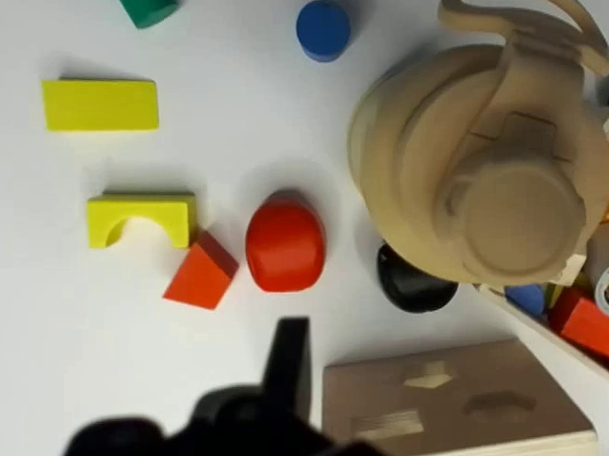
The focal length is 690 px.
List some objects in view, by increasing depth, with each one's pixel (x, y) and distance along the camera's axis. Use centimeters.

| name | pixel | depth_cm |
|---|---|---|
| orange toy | [285, 242] | 41.0 |
| yellow block | [68, 105] | 41.2 |
| yellow block | [106, 215] | 41.9 |
| orange toy | [207, 269] | 42.0 |
| black round object | [407, 287] | 42.4 |
| blue block | [530, 299] | 43.9 |

